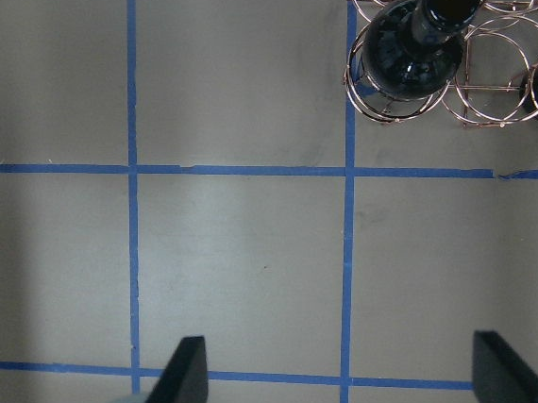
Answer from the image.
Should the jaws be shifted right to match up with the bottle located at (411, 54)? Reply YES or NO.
YES
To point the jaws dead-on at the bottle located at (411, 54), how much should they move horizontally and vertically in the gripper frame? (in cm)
right 5.8 cm, then up 13.0 cm
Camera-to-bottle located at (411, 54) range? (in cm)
28.5 cm
